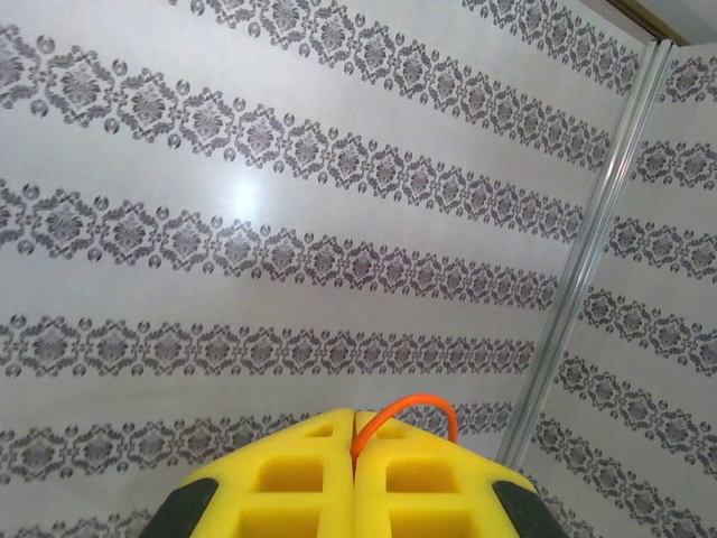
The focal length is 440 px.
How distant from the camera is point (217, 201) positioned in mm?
506

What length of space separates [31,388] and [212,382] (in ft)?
0.634

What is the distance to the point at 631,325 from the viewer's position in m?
0.748

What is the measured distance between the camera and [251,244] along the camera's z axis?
1.771 ft

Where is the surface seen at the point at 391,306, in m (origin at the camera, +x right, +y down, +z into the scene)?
(0.062, 0.051, 0.672)

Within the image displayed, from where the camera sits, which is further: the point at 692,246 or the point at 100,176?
the point at 692,246

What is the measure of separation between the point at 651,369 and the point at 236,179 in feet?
2.327

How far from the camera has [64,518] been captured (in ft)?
1.738

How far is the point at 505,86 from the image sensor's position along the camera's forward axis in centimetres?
65.1

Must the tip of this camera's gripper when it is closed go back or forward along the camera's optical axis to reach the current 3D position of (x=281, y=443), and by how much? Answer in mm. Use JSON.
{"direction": "back", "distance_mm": 17}

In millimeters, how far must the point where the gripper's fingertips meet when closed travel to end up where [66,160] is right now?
455

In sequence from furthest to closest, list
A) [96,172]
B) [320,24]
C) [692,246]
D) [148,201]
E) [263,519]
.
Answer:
1. [692,246]
2. [320,24]
3. [148,201]
4. [96,172]
5. [263,519]

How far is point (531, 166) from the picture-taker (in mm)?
722

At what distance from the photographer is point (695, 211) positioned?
684mm

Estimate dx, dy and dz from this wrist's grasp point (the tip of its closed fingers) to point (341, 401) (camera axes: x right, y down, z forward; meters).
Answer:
(-0.016, 0.165, 0.589)

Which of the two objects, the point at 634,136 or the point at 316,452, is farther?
the point at 634,136

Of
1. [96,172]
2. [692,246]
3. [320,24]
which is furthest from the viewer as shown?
[692,246]

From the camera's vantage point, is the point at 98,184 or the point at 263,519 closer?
the point at 263,519

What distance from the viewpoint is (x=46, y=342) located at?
46.4 cm

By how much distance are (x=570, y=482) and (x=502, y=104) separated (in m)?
0.685

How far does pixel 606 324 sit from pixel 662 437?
19.6cm

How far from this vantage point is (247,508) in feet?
0.194

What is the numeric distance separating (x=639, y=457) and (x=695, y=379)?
16.1cm

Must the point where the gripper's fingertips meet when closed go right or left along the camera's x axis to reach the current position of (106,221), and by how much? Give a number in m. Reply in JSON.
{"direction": "left", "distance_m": 0.256}

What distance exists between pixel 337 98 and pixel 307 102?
4.0cm

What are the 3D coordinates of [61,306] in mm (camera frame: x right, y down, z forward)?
(-306, 36, 461)

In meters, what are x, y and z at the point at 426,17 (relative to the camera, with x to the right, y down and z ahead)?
(0.096, -0.327, 0.561)
